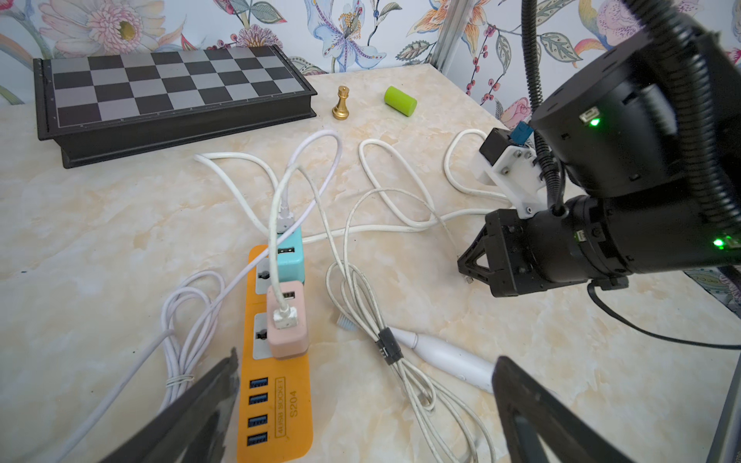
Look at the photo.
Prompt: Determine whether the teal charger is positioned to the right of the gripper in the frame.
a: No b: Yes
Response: a

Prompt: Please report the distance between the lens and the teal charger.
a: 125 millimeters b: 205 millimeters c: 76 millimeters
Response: b

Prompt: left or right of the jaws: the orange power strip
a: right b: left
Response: b

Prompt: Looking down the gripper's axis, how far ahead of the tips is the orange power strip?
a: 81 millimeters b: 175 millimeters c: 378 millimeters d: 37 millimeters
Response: d

